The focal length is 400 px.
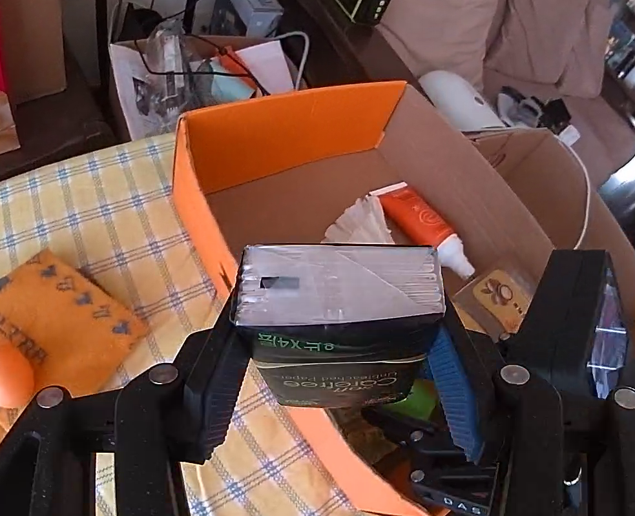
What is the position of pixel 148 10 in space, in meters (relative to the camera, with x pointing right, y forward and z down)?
(-0.390, 0.708, -0.535)

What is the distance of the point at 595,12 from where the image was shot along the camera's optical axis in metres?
1.18

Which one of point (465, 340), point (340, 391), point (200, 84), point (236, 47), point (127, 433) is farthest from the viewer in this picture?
point (236, 47)

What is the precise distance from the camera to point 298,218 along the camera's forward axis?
0.35 m

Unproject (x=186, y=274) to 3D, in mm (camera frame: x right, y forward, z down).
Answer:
(-101, 297, 14)

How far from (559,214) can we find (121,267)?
595 mm

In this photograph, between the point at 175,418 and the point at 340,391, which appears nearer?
the point at 175,418

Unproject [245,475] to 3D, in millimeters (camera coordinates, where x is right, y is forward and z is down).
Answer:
(-50, 241, 150)

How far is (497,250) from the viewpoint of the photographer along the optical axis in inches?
14.48

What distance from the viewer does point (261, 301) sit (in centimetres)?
9.6

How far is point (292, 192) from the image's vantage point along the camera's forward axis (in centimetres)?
36.6

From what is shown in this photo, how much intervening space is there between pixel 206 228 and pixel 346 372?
0.17m

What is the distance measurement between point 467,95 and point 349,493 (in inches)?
30.99

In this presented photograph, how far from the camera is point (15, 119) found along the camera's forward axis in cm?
47.0

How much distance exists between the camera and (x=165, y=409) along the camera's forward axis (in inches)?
2.83

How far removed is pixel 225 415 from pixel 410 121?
14.66 inches

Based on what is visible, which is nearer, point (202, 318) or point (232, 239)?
point (202, 318)

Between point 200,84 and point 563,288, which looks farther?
point 200,84

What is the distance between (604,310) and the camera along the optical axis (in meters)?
0.13

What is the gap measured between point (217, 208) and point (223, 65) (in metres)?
0.41

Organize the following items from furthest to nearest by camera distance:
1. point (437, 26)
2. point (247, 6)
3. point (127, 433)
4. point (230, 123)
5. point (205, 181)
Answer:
1. point (437, 26)
2. point (247, 6)
3. point (205, 181)
4. point (230, 123)
5. point (127, 433)

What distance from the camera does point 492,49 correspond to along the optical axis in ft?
3.60

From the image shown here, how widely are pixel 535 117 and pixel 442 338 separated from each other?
1.10 meters
